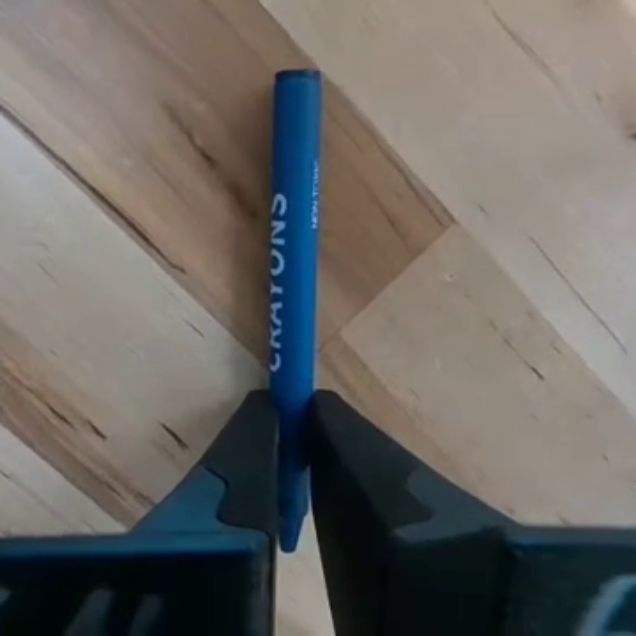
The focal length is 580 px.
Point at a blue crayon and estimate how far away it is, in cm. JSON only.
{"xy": [292, 230], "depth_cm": 9.1}
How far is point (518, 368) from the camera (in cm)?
10.6
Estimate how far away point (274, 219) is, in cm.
9.2
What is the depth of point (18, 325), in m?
0.103
